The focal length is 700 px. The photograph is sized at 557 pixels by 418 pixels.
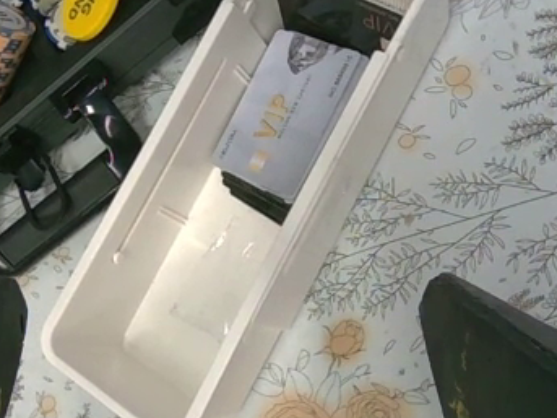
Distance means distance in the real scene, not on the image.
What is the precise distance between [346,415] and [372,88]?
15.6 cm

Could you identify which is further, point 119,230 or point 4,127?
point 4,127

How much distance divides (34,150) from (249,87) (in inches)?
5.42

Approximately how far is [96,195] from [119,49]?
8.6 cm

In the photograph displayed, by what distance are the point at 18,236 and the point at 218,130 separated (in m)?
0.141

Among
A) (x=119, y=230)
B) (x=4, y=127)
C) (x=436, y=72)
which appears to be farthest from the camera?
(x=4, y=127)

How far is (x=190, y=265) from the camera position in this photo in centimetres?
39.1

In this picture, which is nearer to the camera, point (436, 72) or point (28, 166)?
point (436, 72)

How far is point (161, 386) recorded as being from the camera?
368 millimetres

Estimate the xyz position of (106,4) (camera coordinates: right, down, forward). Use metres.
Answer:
(-0.096, -0.113, 0.381)

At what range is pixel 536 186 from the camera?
342 mm

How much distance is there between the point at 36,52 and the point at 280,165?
165 mm

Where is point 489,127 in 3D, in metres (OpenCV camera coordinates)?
(0.104, -0.041, 0.357)

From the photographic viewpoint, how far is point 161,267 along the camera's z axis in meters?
0.395

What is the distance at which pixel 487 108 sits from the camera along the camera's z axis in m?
0.360

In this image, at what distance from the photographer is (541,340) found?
0.105 meters

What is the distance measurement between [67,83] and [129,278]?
0.119 m

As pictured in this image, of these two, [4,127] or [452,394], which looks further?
[4,127]

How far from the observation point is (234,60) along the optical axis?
37.6 cm

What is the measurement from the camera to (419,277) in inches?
13.78

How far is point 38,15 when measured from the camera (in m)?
0.417

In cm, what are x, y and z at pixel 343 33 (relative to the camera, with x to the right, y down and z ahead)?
(3.3, -9.2, 37.3)

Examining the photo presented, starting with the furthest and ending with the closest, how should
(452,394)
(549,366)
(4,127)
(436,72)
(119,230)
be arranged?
(4,127) → (436,72) → (119,230) → (452,394) → (549,366)
